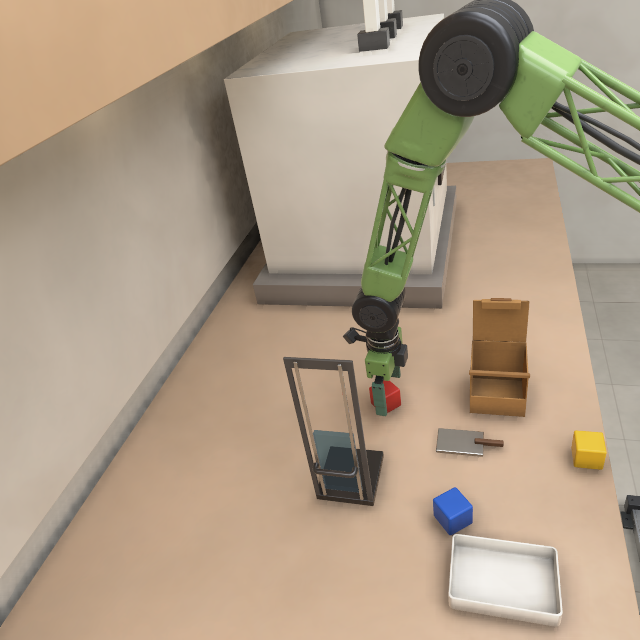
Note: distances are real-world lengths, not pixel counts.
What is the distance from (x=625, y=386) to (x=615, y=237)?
3.259 ft

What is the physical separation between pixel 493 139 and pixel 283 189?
5.698ft

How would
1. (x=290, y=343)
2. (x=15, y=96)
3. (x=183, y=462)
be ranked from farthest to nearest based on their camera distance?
1. (x=290, y=343)
2. (x=183, y=462)
3. (x=15, y=96)

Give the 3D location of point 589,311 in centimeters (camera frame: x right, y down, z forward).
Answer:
(131.2, -4.1, 273.2)

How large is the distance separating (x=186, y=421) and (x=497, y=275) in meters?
0.93

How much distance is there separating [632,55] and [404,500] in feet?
7.80

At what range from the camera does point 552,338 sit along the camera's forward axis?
133.3cm

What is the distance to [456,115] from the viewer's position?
2.406 ft

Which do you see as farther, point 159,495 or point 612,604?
point 159,495

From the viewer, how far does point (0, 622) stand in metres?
0.97

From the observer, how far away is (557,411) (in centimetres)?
115.0

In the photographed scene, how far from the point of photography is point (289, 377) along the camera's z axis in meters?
0.88

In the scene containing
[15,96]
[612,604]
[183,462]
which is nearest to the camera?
[15,96]

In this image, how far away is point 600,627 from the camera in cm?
81.2

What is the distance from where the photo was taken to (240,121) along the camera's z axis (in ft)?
4.53

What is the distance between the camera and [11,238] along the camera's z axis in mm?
909

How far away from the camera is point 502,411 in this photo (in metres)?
1.16

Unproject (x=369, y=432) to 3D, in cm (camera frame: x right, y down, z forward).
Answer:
(10.4, 23.6, 117.9)

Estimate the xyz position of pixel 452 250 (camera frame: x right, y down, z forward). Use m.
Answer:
(0.408, -0.214, 1.729)

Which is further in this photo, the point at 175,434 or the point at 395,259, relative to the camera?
the point at 175,434

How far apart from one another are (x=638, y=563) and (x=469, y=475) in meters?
1.06

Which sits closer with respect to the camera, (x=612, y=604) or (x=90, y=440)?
(x=612, y=604)

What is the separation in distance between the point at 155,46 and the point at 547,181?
5.480ft
